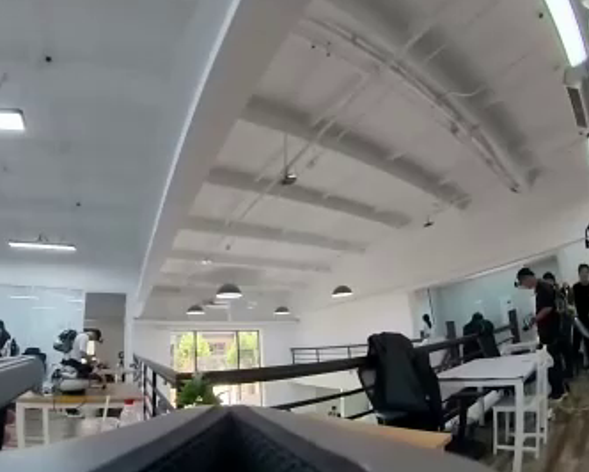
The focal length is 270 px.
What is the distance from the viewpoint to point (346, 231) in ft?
22.720

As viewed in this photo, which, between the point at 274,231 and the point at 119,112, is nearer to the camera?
the point at 119,112

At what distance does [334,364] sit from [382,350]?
0.359 metres

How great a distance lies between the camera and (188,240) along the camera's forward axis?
5.935 m

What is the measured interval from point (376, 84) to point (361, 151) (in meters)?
1.168

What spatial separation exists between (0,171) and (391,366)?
5729 millimetres

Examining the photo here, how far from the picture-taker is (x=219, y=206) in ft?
16.830

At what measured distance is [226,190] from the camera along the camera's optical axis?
466.7 centimetres

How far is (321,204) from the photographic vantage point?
5333mm

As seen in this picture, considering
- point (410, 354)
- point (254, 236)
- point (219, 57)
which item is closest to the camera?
point (219, 57)

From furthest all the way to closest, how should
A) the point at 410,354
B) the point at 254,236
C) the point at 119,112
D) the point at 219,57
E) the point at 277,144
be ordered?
the point at 254,236 → the point at 277,144 → the point at 119,112 → the point at 410,354 → the point at 219,57

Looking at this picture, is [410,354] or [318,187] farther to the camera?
[318,187]

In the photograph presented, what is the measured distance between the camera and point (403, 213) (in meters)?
6.425

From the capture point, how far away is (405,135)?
3.787m

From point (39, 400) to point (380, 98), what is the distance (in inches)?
170.53

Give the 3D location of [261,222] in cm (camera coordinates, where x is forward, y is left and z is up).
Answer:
(601.9, 71.9, 30.5)

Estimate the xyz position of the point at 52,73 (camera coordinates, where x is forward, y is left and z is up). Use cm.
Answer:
(193.0, 237.4, 185.4)

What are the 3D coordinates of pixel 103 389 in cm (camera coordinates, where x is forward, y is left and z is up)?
(168.8, 160.3, -131.5)

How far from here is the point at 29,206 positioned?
3634 millimetres

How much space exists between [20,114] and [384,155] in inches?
176.45

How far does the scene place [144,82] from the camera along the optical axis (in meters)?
2.476

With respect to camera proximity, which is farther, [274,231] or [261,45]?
[274,231]

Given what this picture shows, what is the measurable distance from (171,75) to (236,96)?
6.687ft
